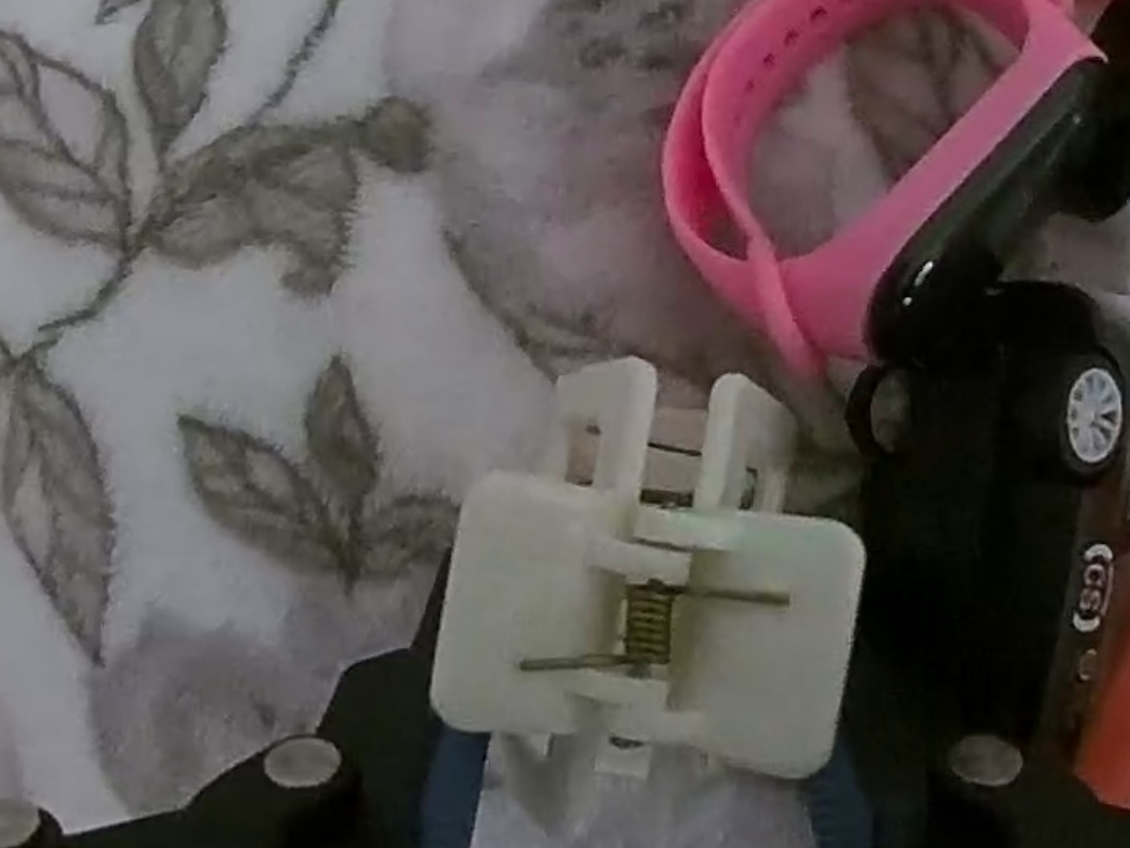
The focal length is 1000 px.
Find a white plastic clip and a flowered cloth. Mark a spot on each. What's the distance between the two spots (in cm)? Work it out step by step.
White plastic clip: pixel (637, 595), depth ≈ 8.5 cm
Flowered cloth: pixel (43, 67), depth ≈ 14.5 cm
Gap in the image plane ≈ 12.1 cm
Depth gap = 14.5 - 8.5 = 6.0 cm
Total distance = sqrt(gap in the image plane^2 + depth gap^2) = sqrt(12.1^2 + 6.0^2) = 13.5 cm
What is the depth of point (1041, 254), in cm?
11.3
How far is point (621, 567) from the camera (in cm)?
8.3
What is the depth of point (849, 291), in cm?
9.9
